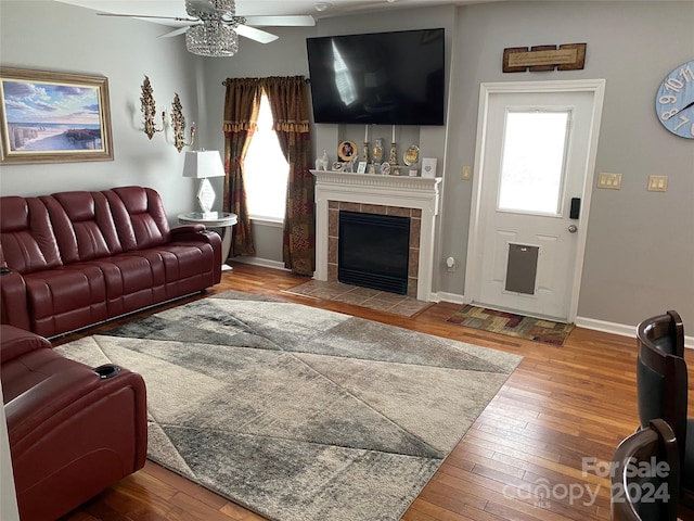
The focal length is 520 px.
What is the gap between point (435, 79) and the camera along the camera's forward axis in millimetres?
4590

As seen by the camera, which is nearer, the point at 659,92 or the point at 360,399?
the point at 360,399

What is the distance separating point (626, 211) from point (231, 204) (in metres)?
4.18

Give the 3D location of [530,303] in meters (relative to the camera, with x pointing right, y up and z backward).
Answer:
(1.70, -0.40, -4.80)

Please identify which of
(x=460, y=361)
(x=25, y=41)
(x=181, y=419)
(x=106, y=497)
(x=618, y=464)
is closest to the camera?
(x=618, y=464)

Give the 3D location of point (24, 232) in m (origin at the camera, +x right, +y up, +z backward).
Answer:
(-2.64, 0.23, -4.25)

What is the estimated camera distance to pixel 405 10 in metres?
4.71

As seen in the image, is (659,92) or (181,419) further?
(659,92)

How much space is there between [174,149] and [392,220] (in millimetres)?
2716

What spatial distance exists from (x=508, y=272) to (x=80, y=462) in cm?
383

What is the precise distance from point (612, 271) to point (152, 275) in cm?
392

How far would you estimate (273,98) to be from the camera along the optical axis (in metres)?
5.70

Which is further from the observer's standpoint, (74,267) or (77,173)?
(77,173)

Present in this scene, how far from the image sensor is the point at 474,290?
5.05 meters

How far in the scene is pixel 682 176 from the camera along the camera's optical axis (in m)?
3.91

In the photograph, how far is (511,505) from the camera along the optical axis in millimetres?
2320

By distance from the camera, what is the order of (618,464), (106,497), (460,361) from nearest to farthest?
1. (618,464)
2. (106,497)
3. (460,361)

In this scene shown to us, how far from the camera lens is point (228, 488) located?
2.37 m

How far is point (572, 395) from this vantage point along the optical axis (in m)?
3.31

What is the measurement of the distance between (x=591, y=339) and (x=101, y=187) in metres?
4.79

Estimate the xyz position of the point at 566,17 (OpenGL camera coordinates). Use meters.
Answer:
(1.75, 1.93, -4.13)

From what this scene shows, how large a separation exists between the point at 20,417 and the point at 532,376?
3.00 metres

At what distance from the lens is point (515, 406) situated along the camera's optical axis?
3.18 meters
